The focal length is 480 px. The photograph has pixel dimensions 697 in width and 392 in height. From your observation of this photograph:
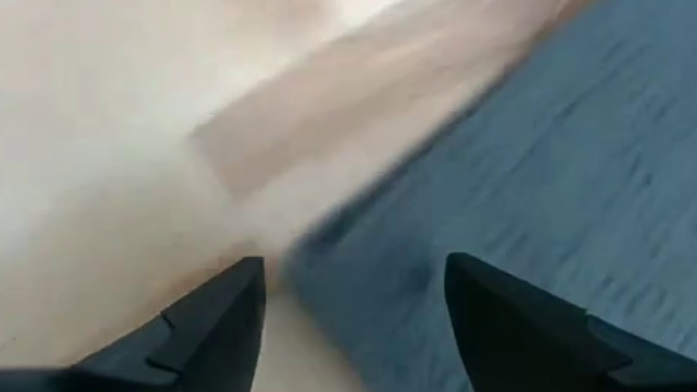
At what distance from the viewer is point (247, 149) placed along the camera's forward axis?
0.353 ft

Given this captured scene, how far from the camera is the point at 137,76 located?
99mm

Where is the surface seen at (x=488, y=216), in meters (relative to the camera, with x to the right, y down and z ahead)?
(0.037, 0.005, 0.131)

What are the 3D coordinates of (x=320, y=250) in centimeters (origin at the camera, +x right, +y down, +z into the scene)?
(-0.7, 1.3, 11.3)

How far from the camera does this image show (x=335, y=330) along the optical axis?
0.113 meters

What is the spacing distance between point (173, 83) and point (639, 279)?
0.465 ft

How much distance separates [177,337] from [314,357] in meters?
0.053

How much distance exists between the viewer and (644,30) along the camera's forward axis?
0.522 ft

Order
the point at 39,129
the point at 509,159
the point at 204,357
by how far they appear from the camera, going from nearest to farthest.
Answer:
1. the point at 204,357
2. the point at 39,129
3. the point at 509,159

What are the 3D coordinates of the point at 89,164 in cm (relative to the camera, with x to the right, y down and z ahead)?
(-5.3, -0.7, 9.4)

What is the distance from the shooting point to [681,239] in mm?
155

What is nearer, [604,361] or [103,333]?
[604,361]

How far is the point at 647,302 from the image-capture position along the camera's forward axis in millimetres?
148

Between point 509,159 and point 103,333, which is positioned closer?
point 103,333

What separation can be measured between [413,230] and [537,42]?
0.226 ft

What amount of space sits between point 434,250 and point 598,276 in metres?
0.054

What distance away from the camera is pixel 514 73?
0.456 ft

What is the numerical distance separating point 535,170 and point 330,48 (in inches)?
2.64

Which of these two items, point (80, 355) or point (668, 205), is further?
point (668, 205)

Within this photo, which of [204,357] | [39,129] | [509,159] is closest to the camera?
[204,357]

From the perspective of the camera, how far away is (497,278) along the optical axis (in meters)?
0.092

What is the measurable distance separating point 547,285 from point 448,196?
0.128 feet

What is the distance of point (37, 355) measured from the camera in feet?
0.291
